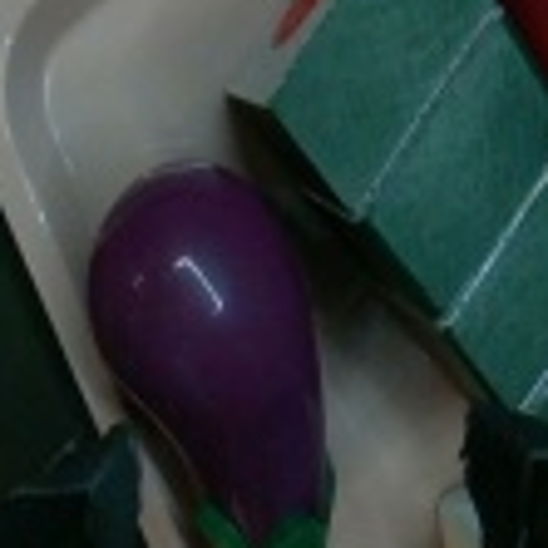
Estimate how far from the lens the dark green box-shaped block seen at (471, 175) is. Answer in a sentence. The estimated depth of the dark green box-shaped block seen at (471, 175) from the camera is 14 cm.
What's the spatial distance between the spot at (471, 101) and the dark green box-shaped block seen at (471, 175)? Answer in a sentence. As the crow flies, the spot at (471, 101) to the dark green box-shaped block seen at (471, 175) is 1 cm.
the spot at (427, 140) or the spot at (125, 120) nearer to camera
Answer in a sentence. When the spot at (427, 140) and the spot at (125, 120) are compared by distance to the camera, the closer is the spot at (427, 140).
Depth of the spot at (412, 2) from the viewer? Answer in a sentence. The spot at (412, 2) sits 14 cm from the camera.
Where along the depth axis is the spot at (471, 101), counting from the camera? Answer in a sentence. Relative to the camera, the spot at (471, 101) sits at a depth of 14 cm.
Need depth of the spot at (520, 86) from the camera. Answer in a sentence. Seen from the camera, the spot at (520, 86) lies at a depth of 14 cm.
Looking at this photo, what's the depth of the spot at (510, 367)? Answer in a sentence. The spot at (510, 367) sits 15 cm from the camera.
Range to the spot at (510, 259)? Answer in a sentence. As far as I can tell, the spot at (510, 259) is 15 cm from the camera.
